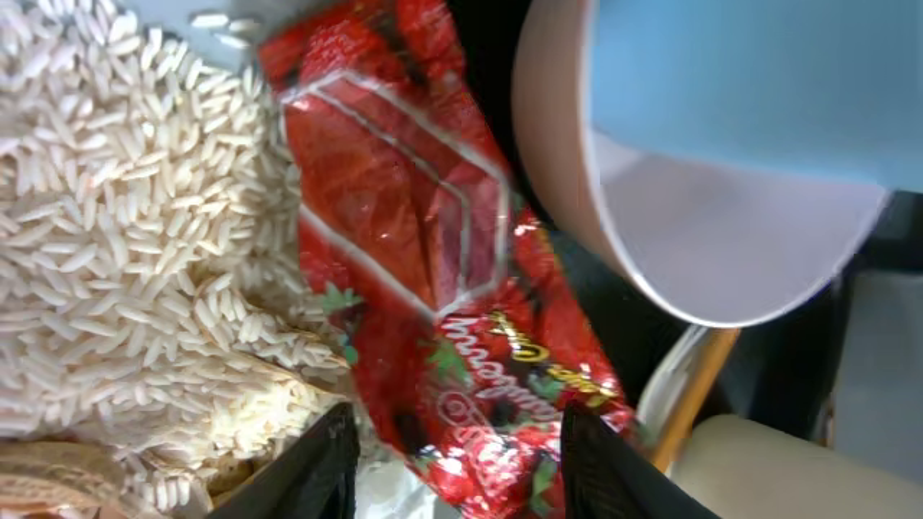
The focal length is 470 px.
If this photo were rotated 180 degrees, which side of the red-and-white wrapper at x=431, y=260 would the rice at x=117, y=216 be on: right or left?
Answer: right
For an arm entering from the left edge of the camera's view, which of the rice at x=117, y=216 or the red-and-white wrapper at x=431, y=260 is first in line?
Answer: the rice
